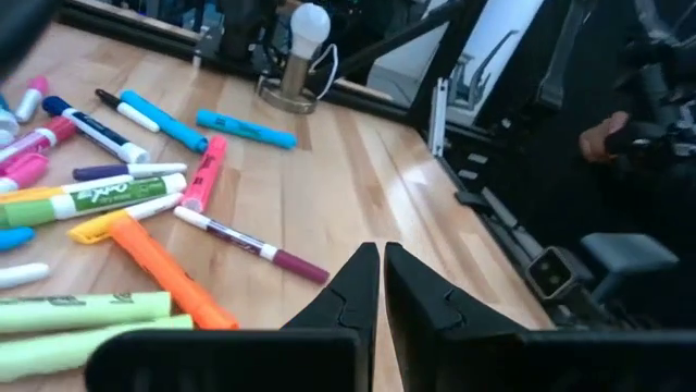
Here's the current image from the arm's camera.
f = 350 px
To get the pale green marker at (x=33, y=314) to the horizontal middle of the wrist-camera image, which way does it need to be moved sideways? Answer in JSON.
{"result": "right"}
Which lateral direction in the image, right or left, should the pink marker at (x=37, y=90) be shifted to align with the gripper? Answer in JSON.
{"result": "right"}
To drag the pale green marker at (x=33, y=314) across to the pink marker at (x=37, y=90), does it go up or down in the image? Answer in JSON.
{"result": "up"}
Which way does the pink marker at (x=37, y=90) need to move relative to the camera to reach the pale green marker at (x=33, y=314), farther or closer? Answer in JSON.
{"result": "closer"}
